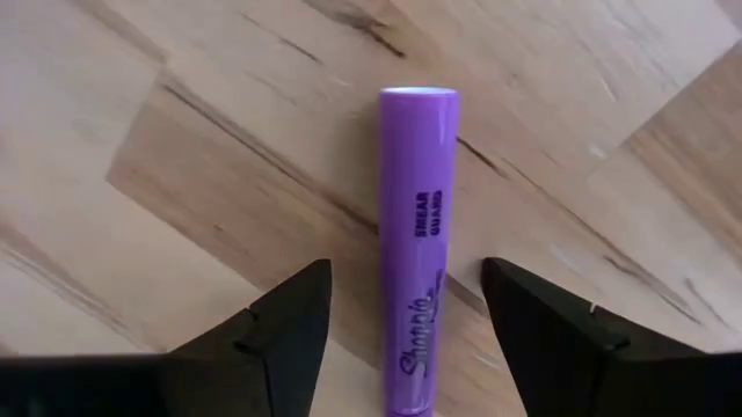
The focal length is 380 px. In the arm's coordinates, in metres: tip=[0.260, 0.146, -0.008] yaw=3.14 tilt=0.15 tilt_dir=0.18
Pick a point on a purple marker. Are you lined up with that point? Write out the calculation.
Purple marker: pixel (419, 249)
Where the gripper would land: (414, 272)
Error right in the image ≈ 0.001 m
Error up in the image ≈ 0.015 m
Image right, in the arm's axes = (cos(yaw), sin(yaw)) = (cos(3.14), sin(3.14)) = (-1.000, 0.002)
Image up, in the arm's axes = (-sin(yaw), cos(yaw)) = (-0.002, -1.000)
Move = error right * image right + error up * image up = 0.001 * (-1.000, 0.002) + 0.015 * (-0.002, -1.000) = (-0.001, -0.015) m
Goal = tip + move = (0.260, 0.146) + (-0.001, -0.015) = (0.259, 0.131) m
Length of the move = sqrt((-0.001)^2 + (-0.015)^2) = 0.015 m
Lined up (within 0.02 m)? 0.015 < 0.02, so yes
